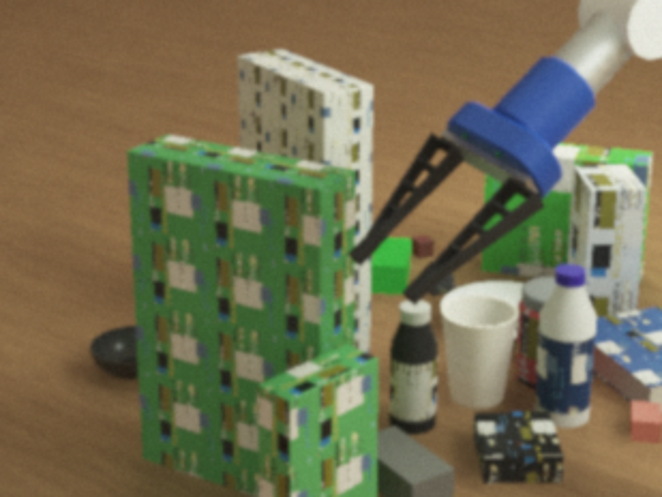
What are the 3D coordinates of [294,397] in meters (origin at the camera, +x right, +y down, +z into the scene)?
(-0.028, 0.116, 1.020)

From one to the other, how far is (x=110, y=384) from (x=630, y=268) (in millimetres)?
606

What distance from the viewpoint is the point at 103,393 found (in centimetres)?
137.2

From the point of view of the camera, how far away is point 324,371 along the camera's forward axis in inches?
41.69

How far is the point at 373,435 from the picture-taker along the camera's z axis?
43.55 inches

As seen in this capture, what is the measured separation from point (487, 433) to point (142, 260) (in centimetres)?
36.4

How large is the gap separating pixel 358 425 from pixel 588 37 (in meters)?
0.386

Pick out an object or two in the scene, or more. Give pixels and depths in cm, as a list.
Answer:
- block (390, 266): 158.6 cm
- box (318, 459): 105.9 cm

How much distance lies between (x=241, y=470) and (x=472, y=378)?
27.0cm

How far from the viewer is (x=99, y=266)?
5.524 ft

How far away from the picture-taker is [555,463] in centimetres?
119.8

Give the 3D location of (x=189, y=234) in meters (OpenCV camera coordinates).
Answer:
(-0.123, -0.013, 1.127)

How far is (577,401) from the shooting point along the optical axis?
128.9 centimetres

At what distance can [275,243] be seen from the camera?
1.081m

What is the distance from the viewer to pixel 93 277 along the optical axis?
1652mm
